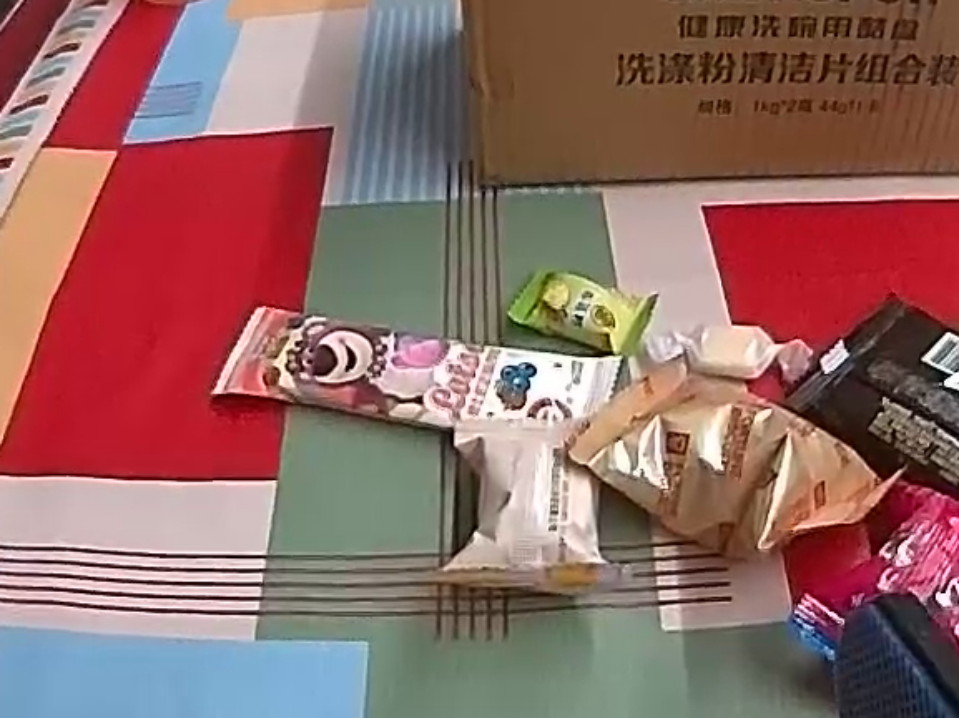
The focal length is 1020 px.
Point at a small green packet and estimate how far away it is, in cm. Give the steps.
Location: (580, 313)
Edge pixels: (513, 294), (645, 332)
Span in the image = sqrt((645 - 513)^2 + (332 - 294)^2) = 137 px
Real span: about 4.5 cm
Depth = focal length * real span / span in the image = 1020 * 4.5 / 137 = 33.5 cm
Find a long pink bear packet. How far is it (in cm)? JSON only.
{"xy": [413, 369], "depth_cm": 31.8}
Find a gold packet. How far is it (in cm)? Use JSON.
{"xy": [733, 459], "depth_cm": 25.2}
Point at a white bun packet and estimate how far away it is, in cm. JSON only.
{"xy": [524, 511], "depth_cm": 25.5}
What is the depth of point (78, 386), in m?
0.343
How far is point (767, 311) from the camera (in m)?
0.334
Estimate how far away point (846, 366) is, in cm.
29.9
